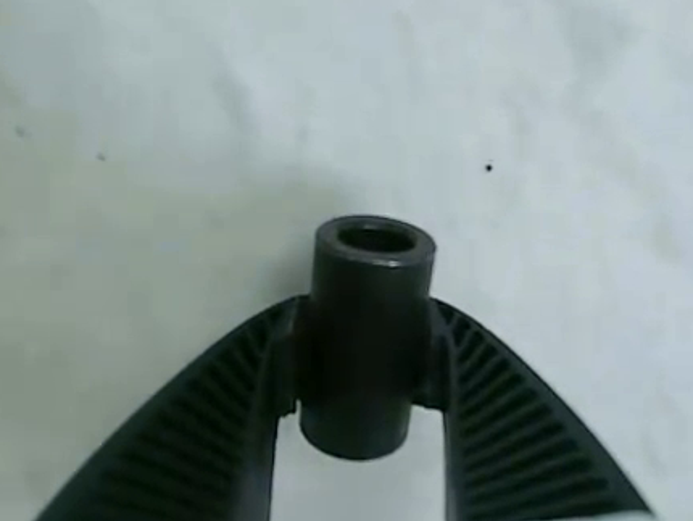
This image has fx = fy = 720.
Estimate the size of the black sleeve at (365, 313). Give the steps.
Real size ≈ 4.1 cm
Opposite edges: (353, 458), (373, 217)
Size in the image = √((373 - 353)² + (458 - 217)²) = 242 px
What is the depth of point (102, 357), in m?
0.13
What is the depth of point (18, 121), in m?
0.12
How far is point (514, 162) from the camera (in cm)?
12.8
